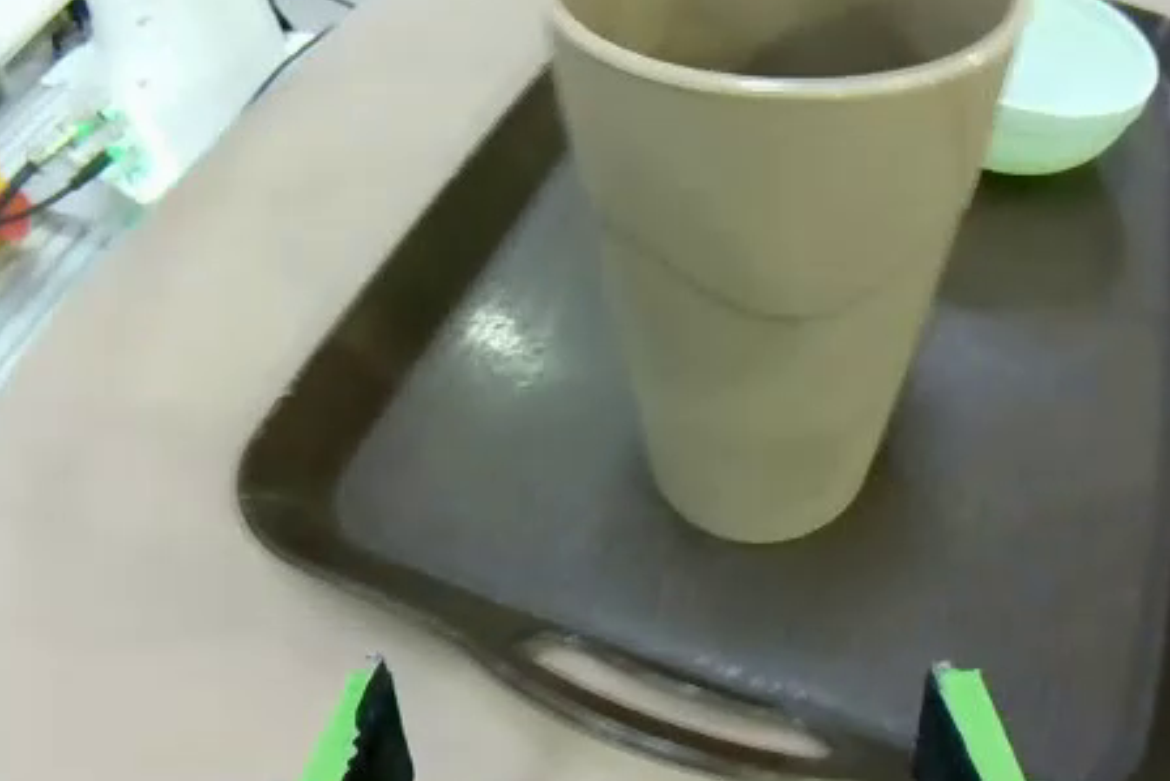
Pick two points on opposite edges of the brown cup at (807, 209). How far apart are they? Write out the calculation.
Physical size ≈ 7.3 cm
Endpoints: (572, 141), (946, 249)
Size in pixels = √((946 − 572)² + (249 − 141)²) = 389 px
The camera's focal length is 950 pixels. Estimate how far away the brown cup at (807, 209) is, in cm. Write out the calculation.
Distance = focal length × physical size / size in pixels = 950 × 7.3 / 389 = 17.8 cm
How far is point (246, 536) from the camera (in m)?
0.280
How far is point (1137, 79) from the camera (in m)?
0.316
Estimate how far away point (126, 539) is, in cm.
28.2
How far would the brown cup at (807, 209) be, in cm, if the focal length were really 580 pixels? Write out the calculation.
Distance = focal length × physical size / size in pixels = 580 × 7.3 / 389 = 10.9 cm
